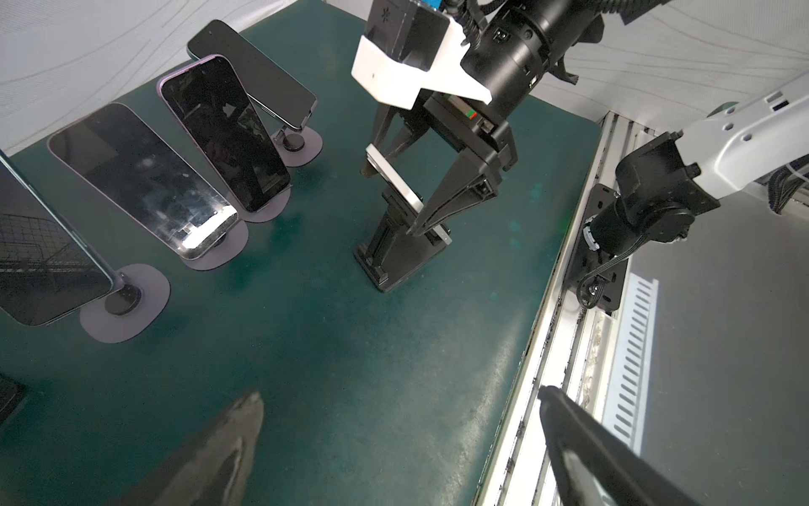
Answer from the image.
Is the phone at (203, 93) too wide to fit between gripper fingers opened all the way to 10 centimetres? (yes/no)
no
Would moving the phone left or right bring it to the horizontal centre of the image?
right
Which way does the round grey stand at (223, 251) have to go in the picture to reach the phone? Up or down?
up
